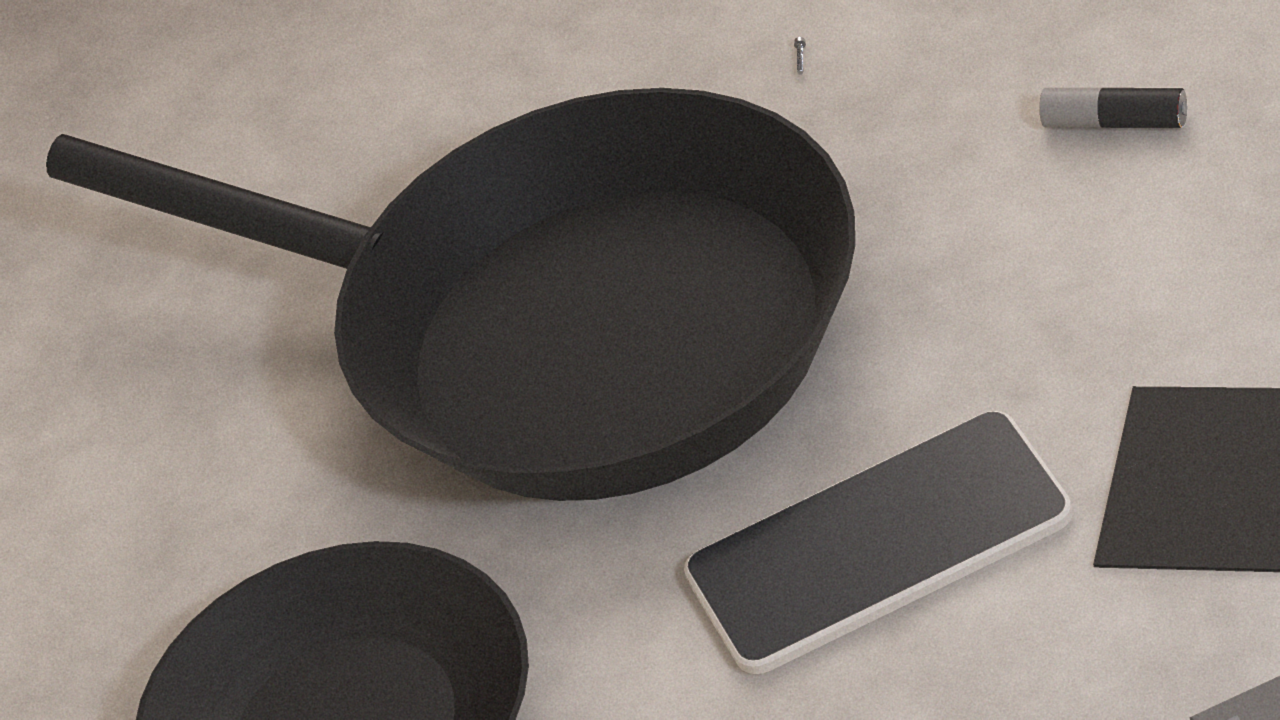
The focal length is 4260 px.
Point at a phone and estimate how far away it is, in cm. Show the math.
Pixel: (877, 541)
Edges: (711, 621), (1042, 460)
Apparent size = √((1042 - 711)² + (621 - 460)²) = 368 px
Real size ≈ 15.7 cm
Distance = focal length × real size / apparent size = 4260 × 15.7 / 368 = 181.7 cm
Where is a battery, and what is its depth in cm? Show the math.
Pixel: (1113, 107)
Edges: (1039, 107), (1186, 108)
Apparent size = √((1186 - 1039)² + (108 - 107)²) = 147 px
Real size ≈ 6.8 cm
Distance = focal length × real size / apparent size = 4260 × 6.8 / 147 = 197.1 cm
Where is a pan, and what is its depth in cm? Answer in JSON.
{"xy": [566, 284], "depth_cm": 196.0}
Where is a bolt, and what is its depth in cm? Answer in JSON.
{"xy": [799, 46], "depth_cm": 203.6}
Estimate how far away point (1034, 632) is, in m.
1.75
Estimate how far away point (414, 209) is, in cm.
197.0
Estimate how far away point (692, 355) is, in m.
1.91
